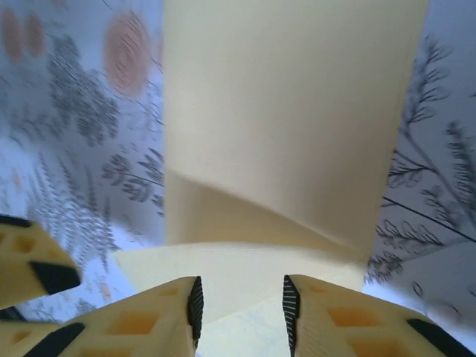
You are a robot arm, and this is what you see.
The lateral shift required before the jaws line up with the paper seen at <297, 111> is two centimetres right.
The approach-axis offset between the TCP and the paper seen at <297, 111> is three centimetres.
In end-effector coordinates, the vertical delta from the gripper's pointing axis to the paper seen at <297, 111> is five centimetres up.
